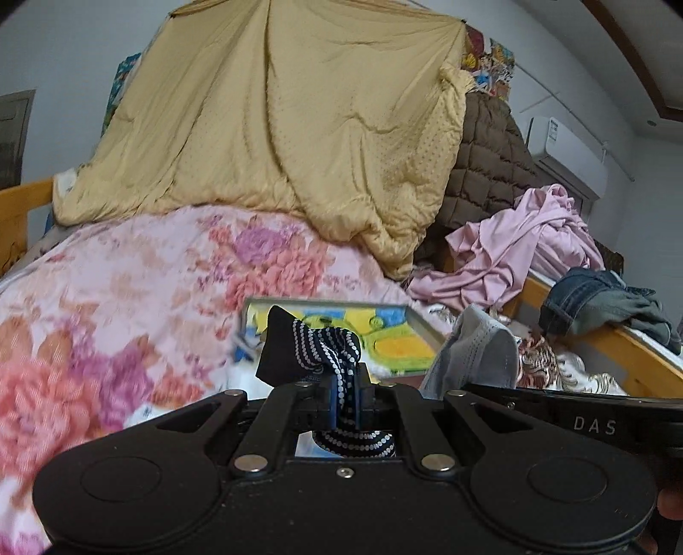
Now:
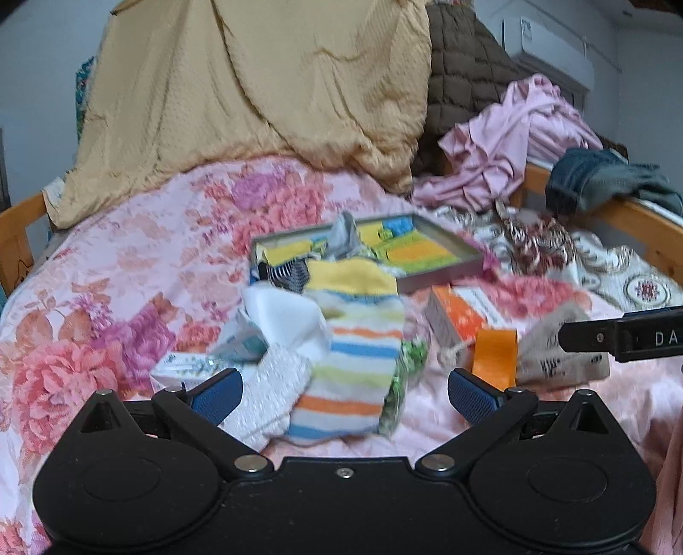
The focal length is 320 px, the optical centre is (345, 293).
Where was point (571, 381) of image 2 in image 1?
hidden
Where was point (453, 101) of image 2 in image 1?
[469, 197]
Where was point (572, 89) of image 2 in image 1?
[583, 195]
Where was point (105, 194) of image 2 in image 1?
[113, 202]
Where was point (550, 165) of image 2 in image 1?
[550, 282]
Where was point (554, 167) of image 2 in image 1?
[555, 285]
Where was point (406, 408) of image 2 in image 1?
hidden
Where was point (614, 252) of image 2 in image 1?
[594, 379]
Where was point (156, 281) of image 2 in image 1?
[143, 318]
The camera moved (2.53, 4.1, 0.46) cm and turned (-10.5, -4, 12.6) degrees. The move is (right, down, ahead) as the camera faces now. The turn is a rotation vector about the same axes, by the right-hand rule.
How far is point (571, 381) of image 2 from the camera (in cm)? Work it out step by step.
Match in image 1: hidden, so can't triangulate
Estimated depth ≈ 26.8 cm
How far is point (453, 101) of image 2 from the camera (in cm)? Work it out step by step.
Match in image 1: (469, 197)
Lens distortion: too large to triangulate
Estimated depth ≈ 76.0 cm
